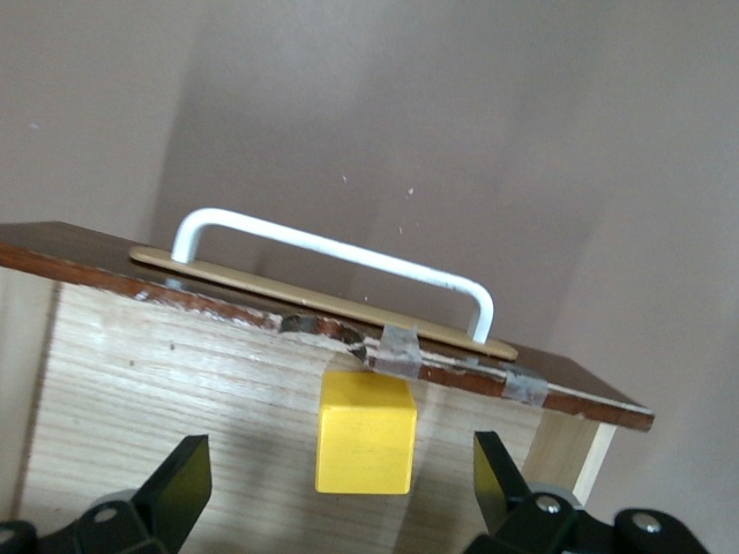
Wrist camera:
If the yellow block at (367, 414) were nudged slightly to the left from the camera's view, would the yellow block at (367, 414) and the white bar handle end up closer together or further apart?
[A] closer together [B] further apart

A

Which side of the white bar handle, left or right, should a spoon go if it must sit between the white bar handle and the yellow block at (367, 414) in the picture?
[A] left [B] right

B

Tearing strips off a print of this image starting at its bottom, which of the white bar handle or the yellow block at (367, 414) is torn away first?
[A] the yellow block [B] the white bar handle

A

